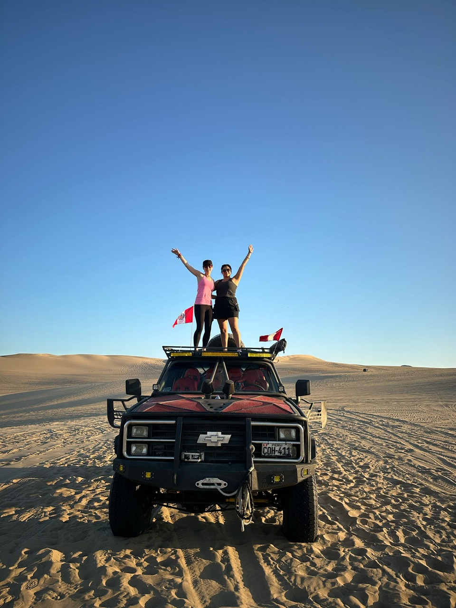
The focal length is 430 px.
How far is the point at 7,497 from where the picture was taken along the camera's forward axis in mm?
6031

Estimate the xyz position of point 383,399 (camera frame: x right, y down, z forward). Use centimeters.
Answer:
(839, 515, 2303)

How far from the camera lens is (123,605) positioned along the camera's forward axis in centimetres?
320

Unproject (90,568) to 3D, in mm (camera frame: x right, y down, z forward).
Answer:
(-1218, 2354, 3785)

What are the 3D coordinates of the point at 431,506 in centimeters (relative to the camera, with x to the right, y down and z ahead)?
(271, 269, 567)

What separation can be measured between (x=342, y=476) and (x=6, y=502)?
5199 millimetres

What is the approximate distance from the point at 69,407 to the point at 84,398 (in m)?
4.23

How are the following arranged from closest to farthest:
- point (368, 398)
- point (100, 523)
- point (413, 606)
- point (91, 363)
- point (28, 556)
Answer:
1. point (413, 606)
2. point (28, 556)
3. point (100, 523)
4. point (368, 398)
5. point (91, 363)

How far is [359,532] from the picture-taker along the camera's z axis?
186 inches

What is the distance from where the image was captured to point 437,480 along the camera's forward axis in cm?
698

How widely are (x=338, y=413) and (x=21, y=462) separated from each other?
486 inches

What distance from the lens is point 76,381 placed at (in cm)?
4356

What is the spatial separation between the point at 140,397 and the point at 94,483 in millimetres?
2061

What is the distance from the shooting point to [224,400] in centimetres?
487

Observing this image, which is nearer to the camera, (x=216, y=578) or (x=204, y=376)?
(x=216, y=578)

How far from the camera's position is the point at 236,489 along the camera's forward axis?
3.97 meters

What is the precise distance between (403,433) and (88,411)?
14.9m

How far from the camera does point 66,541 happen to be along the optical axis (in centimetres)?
439

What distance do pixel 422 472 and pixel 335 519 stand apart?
3.30 m

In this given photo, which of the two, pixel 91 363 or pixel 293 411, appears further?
pixel 91 363

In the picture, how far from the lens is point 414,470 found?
770cm

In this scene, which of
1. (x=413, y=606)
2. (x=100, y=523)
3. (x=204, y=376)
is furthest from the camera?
(x=204, y=376)
